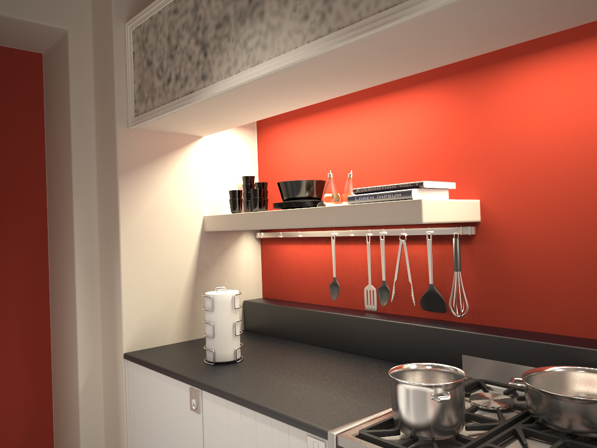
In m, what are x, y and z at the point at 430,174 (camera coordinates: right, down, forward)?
(0.54, -0.19, 2.11)

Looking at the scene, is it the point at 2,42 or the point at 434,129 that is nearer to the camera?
the point at 434,129

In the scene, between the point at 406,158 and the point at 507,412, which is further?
the point at 406,158

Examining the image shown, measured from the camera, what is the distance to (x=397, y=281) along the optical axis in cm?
225

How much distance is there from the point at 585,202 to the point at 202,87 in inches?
55.7

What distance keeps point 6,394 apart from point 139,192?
131cm

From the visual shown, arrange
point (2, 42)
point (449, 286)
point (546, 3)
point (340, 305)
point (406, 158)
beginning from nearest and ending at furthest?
point (546, 3) → point (449, 286) → point (406, 158) → point (340, 305) → point (2, 42)

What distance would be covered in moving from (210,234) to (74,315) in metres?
0.78

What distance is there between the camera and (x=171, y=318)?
2586 mm

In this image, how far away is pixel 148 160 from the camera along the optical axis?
2.53 meters

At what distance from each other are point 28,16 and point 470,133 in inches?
82.2

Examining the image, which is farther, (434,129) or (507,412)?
(434,129)

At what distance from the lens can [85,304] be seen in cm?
257

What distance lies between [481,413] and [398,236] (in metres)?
0.87

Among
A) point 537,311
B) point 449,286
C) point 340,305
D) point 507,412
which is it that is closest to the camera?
point 507,412

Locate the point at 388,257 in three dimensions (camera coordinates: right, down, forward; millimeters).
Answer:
(398, 162, 2284)

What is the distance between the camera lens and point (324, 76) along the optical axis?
5.68ft

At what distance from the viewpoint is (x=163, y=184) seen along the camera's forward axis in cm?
258

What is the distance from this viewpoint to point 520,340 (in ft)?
5.59

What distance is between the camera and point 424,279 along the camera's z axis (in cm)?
215

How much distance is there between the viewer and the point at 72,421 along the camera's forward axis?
262 centimetres

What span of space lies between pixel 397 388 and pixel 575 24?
1.05 meters

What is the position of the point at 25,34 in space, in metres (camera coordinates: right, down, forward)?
(-1.37, -0.94, 2.60)
